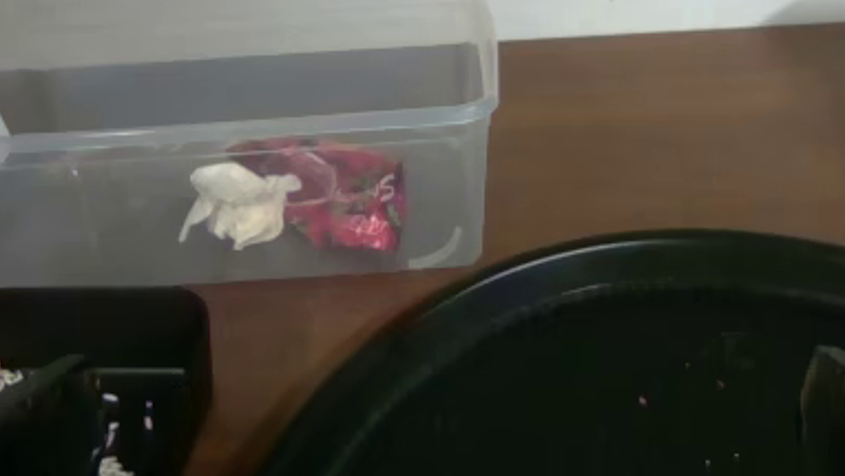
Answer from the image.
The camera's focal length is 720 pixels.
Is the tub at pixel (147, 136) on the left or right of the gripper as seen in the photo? Left.
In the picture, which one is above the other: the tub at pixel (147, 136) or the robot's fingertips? The tub at pixel (147, 136).
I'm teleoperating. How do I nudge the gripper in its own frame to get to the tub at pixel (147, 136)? Left 13.3 centimetres, down 6.3 centimetres and forward 20.6 centimetres.
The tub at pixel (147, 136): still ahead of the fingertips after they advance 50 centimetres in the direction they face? No.
